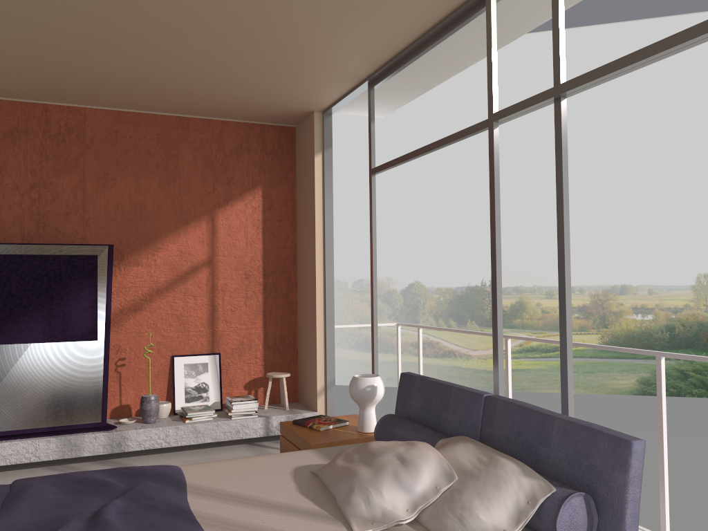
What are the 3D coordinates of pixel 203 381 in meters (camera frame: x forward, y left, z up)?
(5.93, 1.45, -1.12)

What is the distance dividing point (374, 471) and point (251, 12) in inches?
111

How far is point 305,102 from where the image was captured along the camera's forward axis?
5.65 metres

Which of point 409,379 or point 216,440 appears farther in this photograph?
point 216,440

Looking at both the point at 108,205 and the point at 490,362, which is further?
the point at 490,362

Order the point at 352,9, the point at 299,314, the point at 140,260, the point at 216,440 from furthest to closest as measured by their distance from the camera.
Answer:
1. the point at 299,314
2. the point at 140,260
3. the point at 216,440
4. the point at 352,9

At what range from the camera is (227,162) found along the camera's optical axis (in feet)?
20.2

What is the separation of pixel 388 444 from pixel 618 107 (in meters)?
21.2

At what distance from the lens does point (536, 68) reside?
71.3 feet

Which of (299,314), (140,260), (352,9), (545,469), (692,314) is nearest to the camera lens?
(545,469)

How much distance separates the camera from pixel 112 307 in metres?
5.68

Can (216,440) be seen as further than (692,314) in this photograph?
No

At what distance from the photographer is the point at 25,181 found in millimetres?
5440

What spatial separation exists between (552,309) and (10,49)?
64.5 ft

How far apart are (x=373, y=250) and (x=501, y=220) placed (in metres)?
17.7

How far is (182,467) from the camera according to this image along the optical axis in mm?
3078

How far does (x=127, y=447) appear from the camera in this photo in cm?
515

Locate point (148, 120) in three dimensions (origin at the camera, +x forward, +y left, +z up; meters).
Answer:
(5.87, 1.97, 1.39)

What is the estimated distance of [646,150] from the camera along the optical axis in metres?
20.6

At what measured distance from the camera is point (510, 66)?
21976 mm

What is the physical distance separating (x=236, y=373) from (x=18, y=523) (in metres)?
3.83

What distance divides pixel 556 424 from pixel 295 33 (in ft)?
9.87

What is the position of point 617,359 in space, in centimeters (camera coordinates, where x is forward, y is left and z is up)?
(2072, -889, -319)
